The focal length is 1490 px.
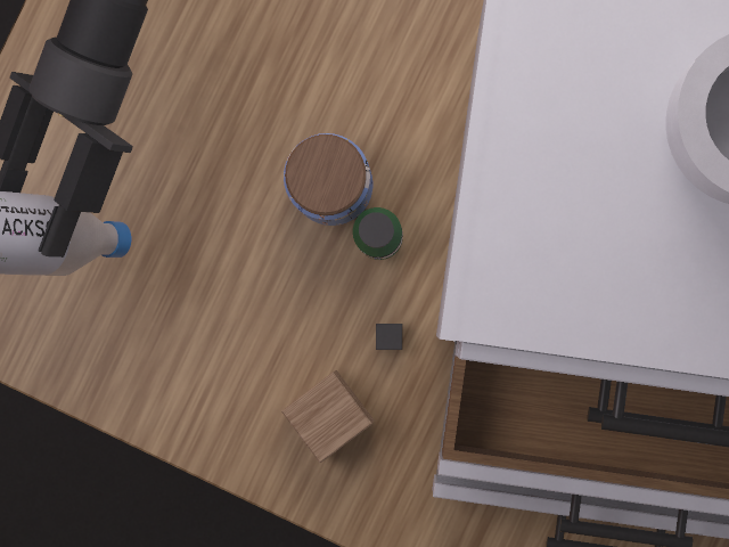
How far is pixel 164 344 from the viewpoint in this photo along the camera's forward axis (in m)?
1.370

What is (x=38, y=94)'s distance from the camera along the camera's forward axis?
1105 mm

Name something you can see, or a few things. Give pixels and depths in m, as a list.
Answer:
- cube [328,416]: 1.304 m
- block [388,336]: 1.338 m
- bottle [6,234]: 1.109 m

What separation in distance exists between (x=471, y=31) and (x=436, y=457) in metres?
0.393

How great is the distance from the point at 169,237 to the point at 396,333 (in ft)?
0.752

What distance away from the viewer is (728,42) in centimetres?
93.8

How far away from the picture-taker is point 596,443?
4.090 feet

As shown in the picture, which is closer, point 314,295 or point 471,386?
point 471,386

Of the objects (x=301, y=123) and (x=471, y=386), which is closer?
(x=471, y=386)

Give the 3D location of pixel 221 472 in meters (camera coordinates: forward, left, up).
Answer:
(1.363, 0.131, -0.182)

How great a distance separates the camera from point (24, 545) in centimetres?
223.8

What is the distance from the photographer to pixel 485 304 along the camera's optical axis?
3.237ft

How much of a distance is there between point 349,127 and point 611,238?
1.440 feet

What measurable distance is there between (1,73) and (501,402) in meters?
0.555

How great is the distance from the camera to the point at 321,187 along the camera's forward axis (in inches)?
50.00

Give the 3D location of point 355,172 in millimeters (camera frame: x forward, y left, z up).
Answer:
(1269, 7, 86)

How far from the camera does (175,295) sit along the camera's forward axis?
137.1 cm
